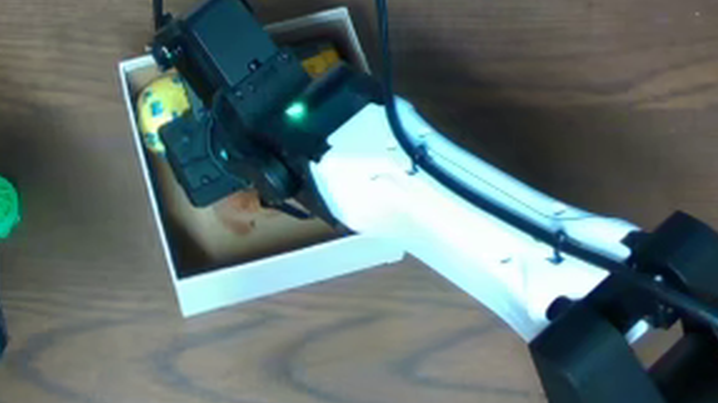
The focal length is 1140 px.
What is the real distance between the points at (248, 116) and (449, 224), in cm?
17.4
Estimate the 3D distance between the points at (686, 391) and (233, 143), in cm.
32.7
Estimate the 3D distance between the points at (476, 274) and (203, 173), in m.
0.29
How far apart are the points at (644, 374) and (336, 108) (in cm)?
22.8
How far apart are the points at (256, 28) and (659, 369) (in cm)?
29.8
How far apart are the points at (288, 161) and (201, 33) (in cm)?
9.8
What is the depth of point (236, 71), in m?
0.68
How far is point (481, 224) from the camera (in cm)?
53.4
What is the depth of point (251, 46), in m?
0.68
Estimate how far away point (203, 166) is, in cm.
80.0
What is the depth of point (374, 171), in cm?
58.7
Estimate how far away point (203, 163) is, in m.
0.80
